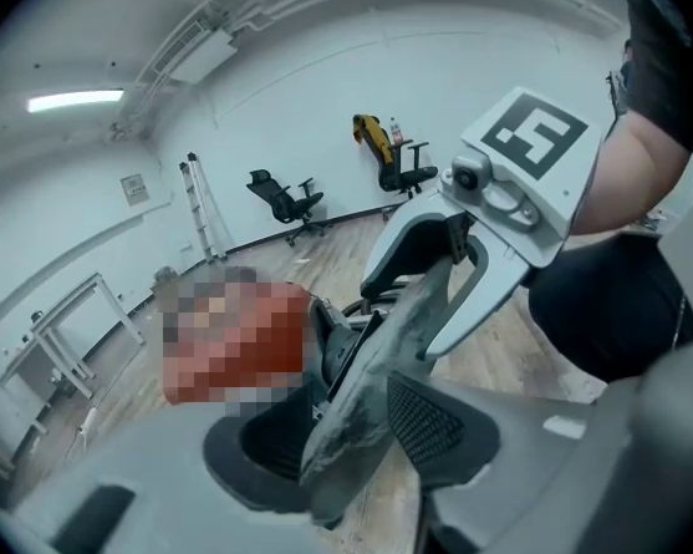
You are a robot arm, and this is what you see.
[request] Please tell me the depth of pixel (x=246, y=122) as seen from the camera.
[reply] 212.2 cm
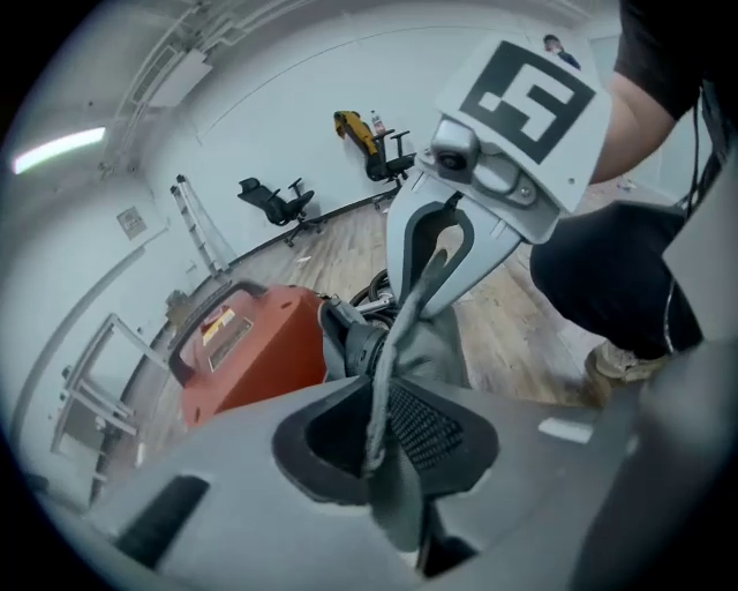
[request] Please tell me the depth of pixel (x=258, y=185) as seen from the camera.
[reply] 197.6 cm
